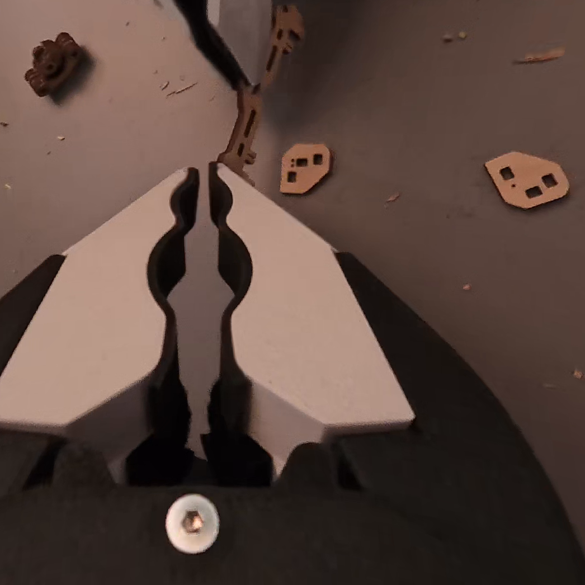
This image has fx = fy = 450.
camera depth of the spot at pixel <210, 409>: 191 millimetres
shallower of the spot at pixel <362, 398> and the spot at pixel <229, 472>: the spot at pixel <362, 398>
direct distance the spot at pixel <362, 398>–the spot at pixel <208, 430>: 132 millimetres
the spot at pixel <114, 435> depth estimate: 74 millimetres
the spot at pixel <208, 430> camera depth: 192 millimetres
